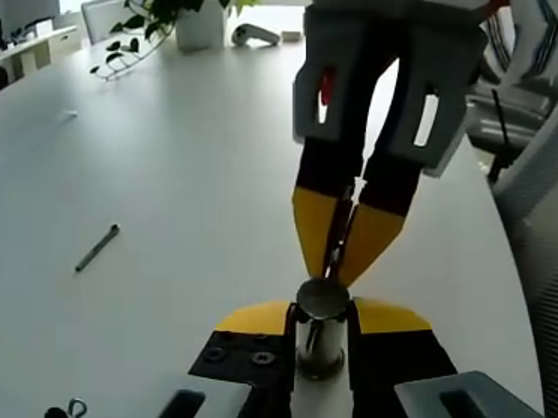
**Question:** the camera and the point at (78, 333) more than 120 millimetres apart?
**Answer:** yes

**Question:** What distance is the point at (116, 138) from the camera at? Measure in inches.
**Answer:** 13.9 inches

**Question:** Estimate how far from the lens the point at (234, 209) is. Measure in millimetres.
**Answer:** 253 millimetres

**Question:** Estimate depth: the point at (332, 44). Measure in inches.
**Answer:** 4.8 inches

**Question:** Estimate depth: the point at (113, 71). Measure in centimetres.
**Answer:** 60.6 centimetres

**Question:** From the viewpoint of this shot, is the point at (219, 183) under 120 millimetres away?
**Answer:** no

